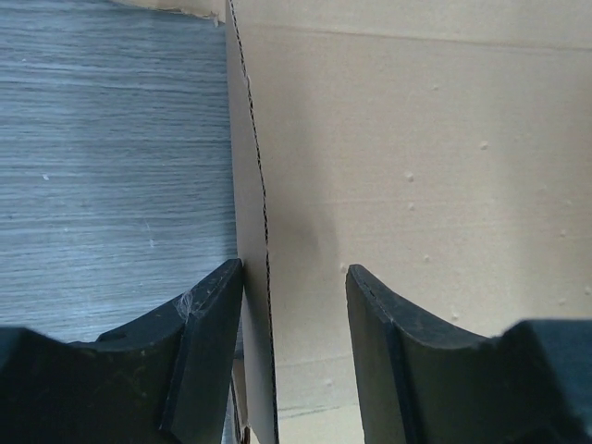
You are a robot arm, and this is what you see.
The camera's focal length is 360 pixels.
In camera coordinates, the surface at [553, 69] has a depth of 20.8 centimeters.
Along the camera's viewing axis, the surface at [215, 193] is 18.7 centimeters out.
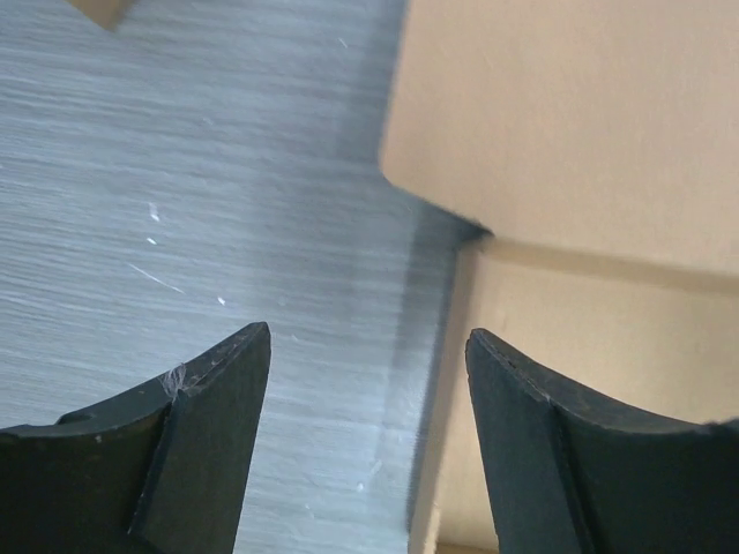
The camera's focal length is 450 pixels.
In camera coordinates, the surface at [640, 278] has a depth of 26.0 centimeters.
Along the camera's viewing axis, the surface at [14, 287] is 27.7 centimeters out.
